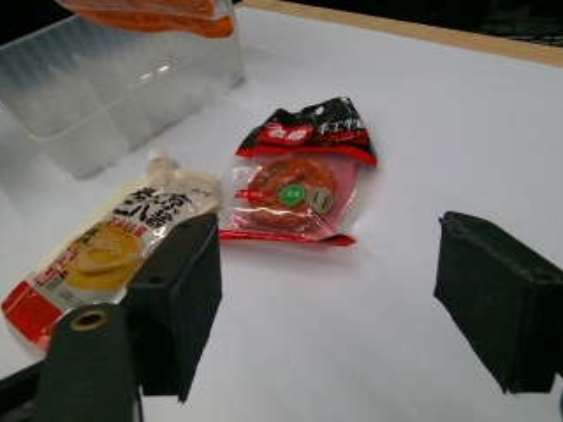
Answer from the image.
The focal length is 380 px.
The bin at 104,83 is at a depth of 38.1 cm.
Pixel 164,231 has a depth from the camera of 26.8 cm.
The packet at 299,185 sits 25.6 cm from the camera.
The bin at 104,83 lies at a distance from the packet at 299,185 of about 24.9 cm.
